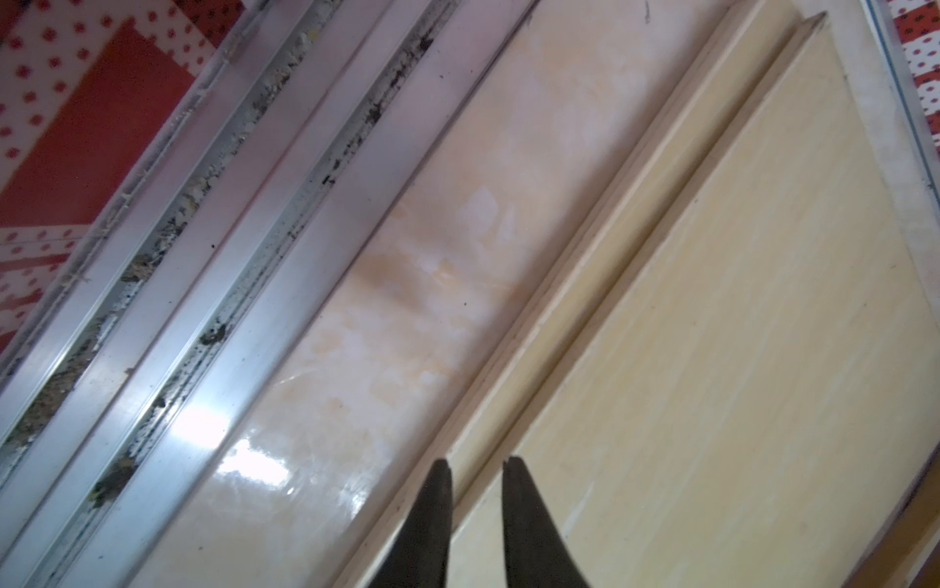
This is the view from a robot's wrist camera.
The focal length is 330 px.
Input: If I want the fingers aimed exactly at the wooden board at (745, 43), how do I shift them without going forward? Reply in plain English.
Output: 12.1 cm to the right and 11.4 cm up in the gripper's own frame.
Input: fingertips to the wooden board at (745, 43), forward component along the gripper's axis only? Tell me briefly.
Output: Close to 11.5 cm.
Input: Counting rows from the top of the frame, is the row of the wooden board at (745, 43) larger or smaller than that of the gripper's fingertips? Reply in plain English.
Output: The row number is smaller for the wooden board at (745, 43).
